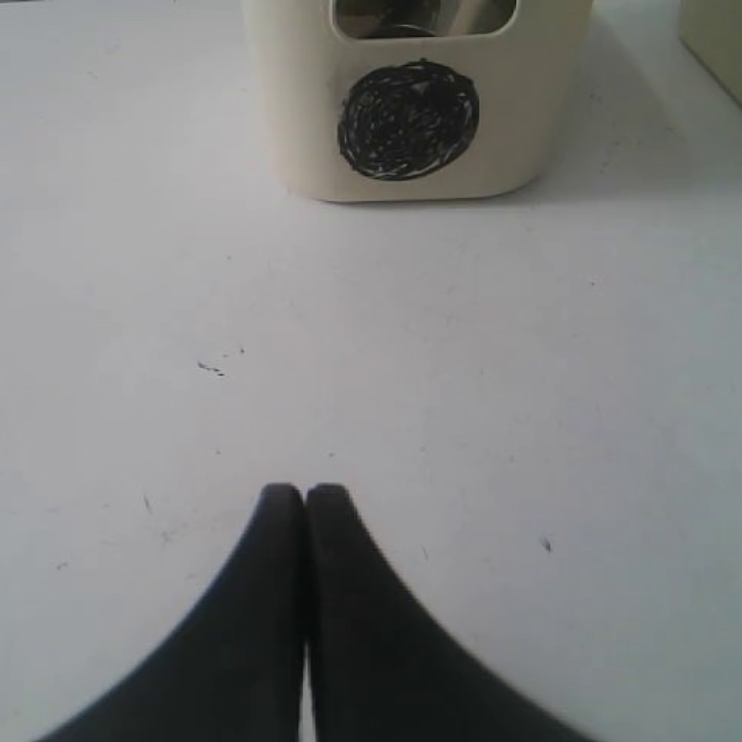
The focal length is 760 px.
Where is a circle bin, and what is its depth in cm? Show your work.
Pixel: (527, 108)
Edge pixels: (260, 102), (563, 102)
Apparent span = 563 - 260 = 303 px
Real span ≈ 14.4 cm
Distance = focal length × real span / apparent span = 760 × 14.4 / 303 = 36.1 cm
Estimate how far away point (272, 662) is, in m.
0.07
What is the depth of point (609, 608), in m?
0.23
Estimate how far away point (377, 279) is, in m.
0.36
